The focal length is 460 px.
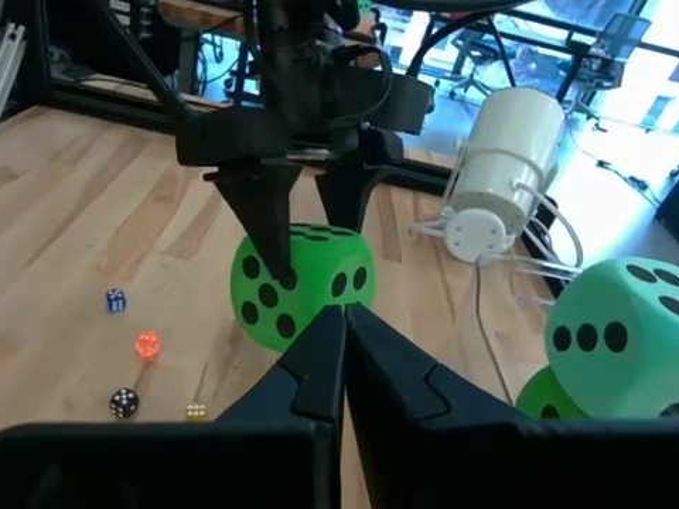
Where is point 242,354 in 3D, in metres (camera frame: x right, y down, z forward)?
(-0.079, 0.080, 0.369)

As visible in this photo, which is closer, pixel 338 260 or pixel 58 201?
pixel 338 260

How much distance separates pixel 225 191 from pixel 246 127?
6.0cm

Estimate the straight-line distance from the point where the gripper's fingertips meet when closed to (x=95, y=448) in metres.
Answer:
0.079

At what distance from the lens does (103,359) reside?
0.329 m

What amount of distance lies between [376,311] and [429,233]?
0.569ft

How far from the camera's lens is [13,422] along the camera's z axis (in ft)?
0.900

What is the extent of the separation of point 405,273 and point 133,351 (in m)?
0.297

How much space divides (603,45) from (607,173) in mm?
1003

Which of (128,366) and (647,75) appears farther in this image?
(647,75)

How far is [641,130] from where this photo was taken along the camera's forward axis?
13.184 ft

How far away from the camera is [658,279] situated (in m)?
0.277

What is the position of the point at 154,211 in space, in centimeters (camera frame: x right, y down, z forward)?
(-20.5, -4.8, 49.8)

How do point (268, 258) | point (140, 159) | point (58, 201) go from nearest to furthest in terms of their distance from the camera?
point (268, 258) < point (58, 201) < point (140, 159)

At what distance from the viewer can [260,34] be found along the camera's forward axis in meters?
0.292

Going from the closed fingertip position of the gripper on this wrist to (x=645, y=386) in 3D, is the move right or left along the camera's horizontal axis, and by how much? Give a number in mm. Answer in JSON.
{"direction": "right", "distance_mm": 156}

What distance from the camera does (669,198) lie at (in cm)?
330.4

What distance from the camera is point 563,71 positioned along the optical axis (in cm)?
384.6

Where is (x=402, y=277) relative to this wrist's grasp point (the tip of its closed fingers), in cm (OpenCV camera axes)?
(6.5, 0.7, 40.4)

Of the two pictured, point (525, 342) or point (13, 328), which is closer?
point (13, 328)

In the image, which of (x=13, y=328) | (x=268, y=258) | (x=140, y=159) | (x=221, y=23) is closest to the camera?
(x=268, y=258)

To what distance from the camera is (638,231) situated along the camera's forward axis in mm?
3161

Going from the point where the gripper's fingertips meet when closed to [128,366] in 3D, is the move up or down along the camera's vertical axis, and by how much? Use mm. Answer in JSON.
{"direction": "down", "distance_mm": 65}

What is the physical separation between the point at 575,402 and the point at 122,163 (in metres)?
0.544

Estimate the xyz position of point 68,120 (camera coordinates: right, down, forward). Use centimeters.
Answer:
(-38.6, -19.1, 62.9)

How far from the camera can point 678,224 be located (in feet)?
10.413

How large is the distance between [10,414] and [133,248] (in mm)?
195
